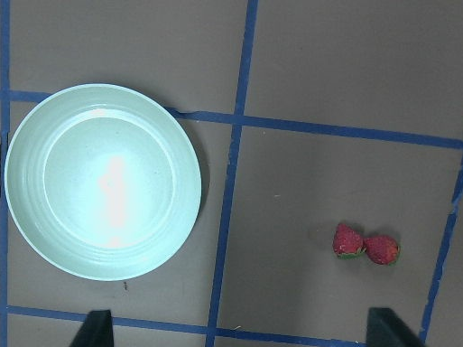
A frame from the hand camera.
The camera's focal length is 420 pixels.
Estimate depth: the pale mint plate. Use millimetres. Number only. 440
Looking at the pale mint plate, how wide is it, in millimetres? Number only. 197
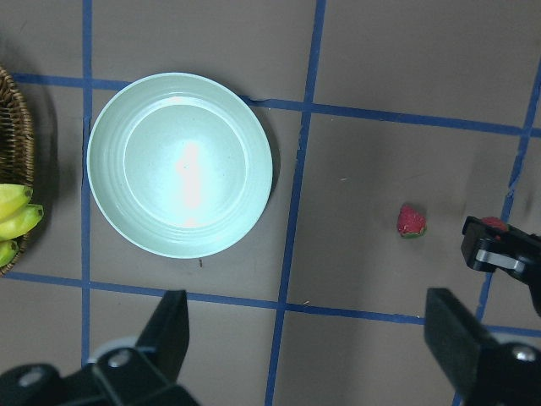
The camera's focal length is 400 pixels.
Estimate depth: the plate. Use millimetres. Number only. 437
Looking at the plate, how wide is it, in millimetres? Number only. 197
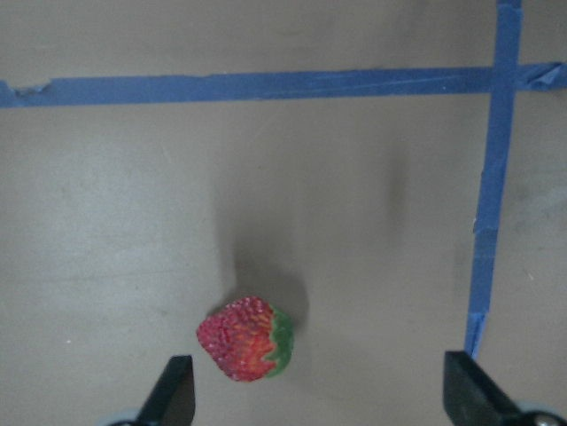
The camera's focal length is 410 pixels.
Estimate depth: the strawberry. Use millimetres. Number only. 156
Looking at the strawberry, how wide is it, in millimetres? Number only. 32
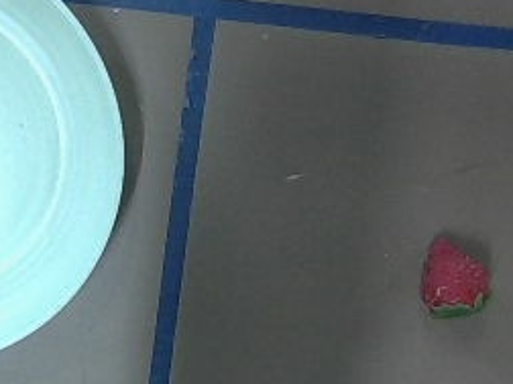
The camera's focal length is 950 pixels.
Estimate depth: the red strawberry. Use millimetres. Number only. 431
